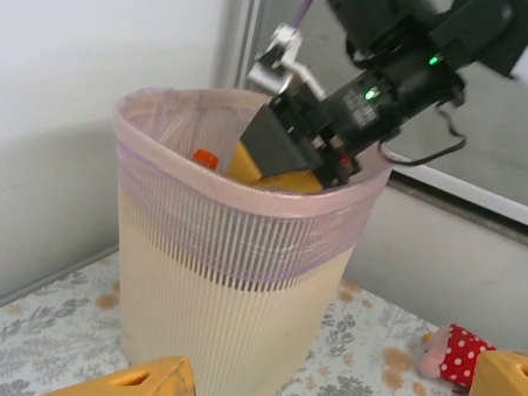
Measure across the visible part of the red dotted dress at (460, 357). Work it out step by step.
Physical size ≈ 7.2 cm
Edges: (448, 380), (474, 334)
Apparent size = sqrt((474 - 448)^2 + (380 - 334)^2) = 53 px
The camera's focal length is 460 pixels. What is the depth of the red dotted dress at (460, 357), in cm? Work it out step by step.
Distance from the camera = focal length * physical size / apparent size = 460 * 7.2 / 53 = 62.5 cm
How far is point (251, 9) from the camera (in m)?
0.789
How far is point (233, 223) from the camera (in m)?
0.366
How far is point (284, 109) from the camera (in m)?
0.360
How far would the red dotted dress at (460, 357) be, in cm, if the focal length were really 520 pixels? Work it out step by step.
Distance from the camera = focal length * physical size / apparent size = 520 * 7.2 / 53 = 70.6 cm
